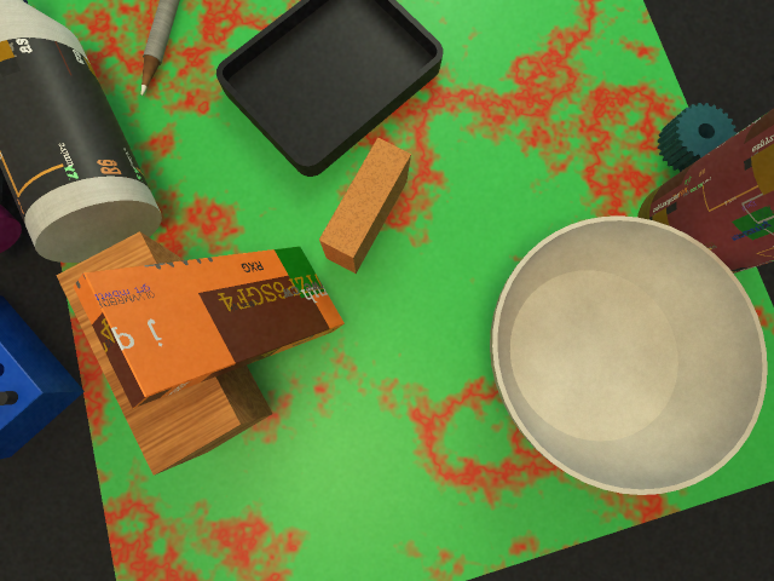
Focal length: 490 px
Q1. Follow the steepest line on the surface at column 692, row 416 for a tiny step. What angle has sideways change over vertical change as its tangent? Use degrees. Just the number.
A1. 31

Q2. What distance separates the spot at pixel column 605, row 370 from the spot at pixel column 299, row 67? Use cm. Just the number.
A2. 27

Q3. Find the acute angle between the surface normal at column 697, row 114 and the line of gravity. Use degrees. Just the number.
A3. 1

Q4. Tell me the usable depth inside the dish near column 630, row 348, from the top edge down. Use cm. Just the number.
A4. 4

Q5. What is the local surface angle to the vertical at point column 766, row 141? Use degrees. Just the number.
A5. 0

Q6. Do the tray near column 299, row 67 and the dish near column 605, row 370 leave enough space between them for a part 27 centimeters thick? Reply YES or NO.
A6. NO

